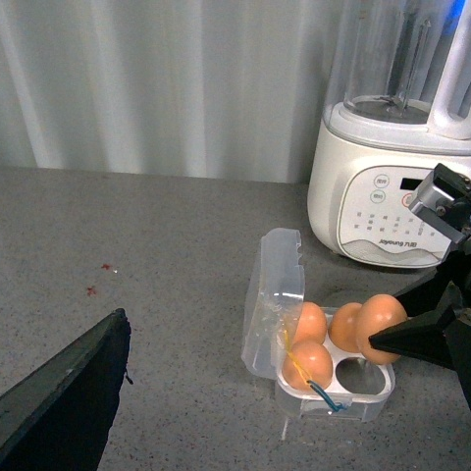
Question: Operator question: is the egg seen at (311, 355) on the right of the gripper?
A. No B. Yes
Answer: B.

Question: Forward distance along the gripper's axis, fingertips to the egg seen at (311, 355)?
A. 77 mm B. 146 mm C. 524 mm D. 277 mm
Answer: B.

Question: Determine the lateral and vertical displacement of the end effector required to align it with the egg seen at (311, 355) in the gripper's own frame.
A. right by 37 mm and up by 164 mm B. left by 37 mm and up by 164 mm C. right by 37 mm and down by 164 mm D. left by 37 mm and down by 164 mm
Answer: C.

